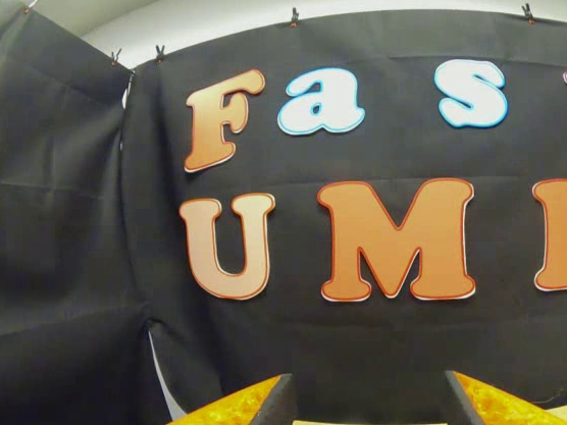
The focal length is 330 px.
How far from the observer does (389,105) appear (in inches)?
31.09

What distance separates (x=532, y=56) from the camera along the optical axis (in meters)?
0.649

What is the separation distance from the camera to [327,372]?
0.753 m

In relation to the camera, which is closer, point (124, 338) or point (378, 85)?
point (378, 85)

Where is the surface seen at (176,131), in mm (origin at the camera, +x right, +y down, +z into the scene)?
(-374, -309, 1047)

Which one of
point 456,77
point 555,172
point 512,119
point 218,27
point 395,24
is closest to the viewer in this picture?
point 555,172

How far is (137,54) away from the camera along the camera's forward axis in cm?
123.7

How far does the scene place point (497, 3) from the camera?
2.918 feet

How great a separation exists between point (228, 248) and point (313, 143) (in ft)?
1.310

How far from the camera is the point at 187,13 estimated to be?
127.2cm

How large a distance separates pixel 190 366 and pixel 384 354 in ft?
2.305

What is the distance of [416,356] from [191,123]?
1.034 metres

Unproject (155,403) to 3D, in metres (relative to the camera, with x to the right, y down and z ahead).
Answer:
(-0.528, 0.754, 0.945)

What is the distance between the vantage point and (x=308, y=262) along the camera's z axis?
0.809m

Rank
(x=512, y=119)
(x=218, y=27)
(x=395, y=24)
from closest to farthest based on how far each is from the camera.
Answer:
(x=512, y=119) < (x=395, y=24) < (x=218, y=27)

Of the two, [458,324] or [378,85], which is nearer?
[458,324]

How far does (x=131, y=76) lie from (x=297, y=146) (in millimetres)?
945

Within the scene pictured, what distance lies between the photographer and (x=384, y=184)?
750 millimetres

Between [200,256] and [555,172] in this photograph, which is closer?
[555,172]

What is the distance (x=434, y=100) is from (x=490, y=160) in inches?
9.25

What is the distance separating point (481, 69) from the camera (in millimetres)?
705

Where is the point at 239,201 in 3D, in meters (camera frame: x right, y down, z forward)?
(-0.125, -0.036, 0.905)

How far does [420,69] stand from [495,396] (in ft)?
3.037
